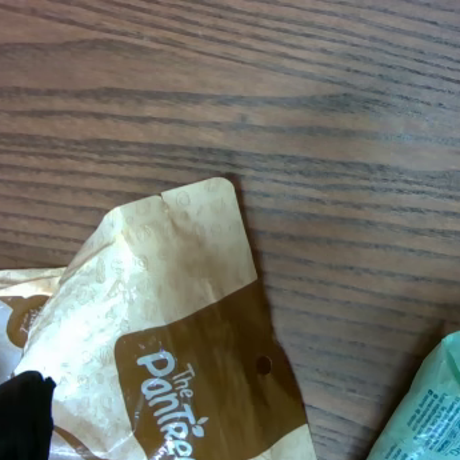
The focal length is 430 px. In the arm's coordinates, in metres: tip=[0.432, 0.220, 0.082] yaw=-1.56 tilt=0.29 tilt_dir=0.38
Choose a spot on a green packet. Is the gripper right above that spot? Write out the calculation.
Green packet: at (431, 446)
Going straight down, the gripper lands at: (303, 288)
Error right in the image: about 0.049 m
Error up in the image: about -0.051 m
Image right, in the arm's axes = (cos(yaw), sin(yaw)) = (cos(-1.56), sin(-1.56)) = (0.011, -1.000)
Image up, in the arm's axes = (-sin(yaw), cos(yaw)) = (1.000, 0.011)
Move = error right * image right + error up * image up = 0.049 * (0.011, -1.000) + (-0.051) * (1.000, 0.011) = (-0.050, -0.050) m
New position = tip + move = (0.432, 0.220) + (-0.050, -0.050) = (0.382, 0.170) m
Distance to move = sqrt((-0.050)^2 + (-0.050)^2) = 0.071 m
Lined up (within 0.02 m)? 0.071 >= 0.02, so no
